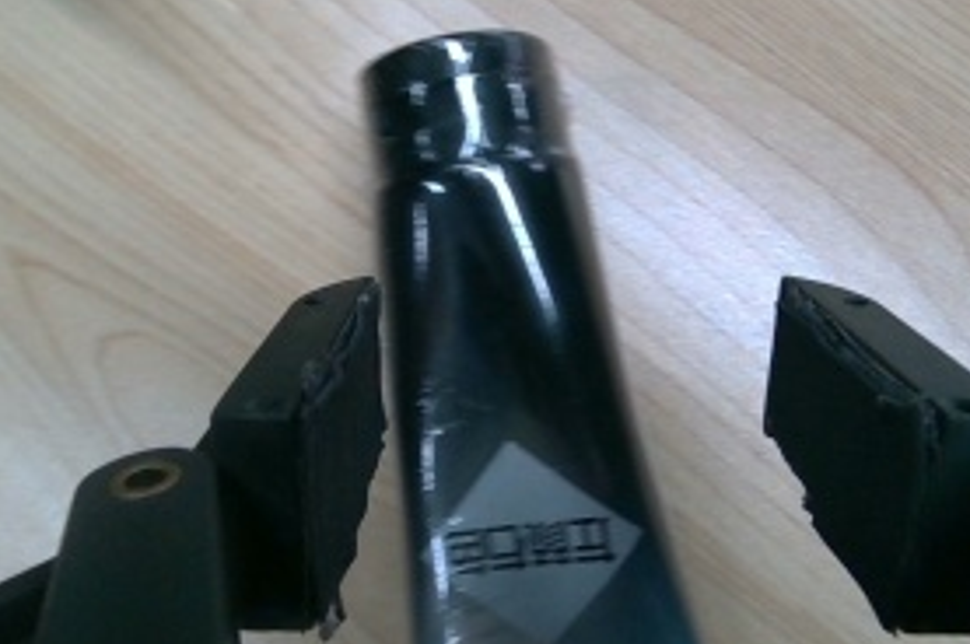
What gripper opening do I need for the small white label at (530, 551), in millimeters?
28 mm
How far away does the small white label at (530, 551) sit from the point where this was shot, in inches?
5.2 in
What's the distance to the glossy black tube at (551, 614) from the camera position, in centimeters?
13.2 cm
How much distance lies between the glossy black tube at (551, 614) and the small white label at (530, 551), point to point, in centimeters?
1.1 cm
